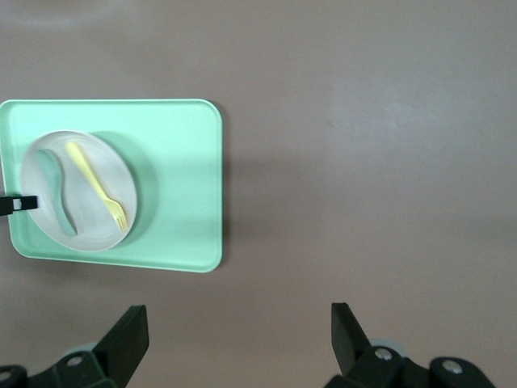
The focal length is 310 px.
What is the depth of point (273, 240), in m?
0.479
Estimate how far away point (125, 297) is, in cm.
53.6
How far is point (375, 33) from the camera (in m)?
0.410
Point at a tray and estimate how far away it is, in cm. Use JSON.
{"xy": [177, 187], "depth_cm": 48.6}
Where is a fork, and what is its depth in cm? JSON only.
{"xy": [96, 185], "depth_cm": 49.6}
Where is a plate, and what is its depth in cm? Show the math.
Location: (89, 226)
Opposite edges: (54, 132), (104, 250)
Apparent span = sqrt((104 - 54)**2 + (250 - 132)**2) = 128 px
Physical span ~ 20.2 cm
Depth = focal length * physical span / apparent span = 310 * 20.2 / 128 = 48.9 cm
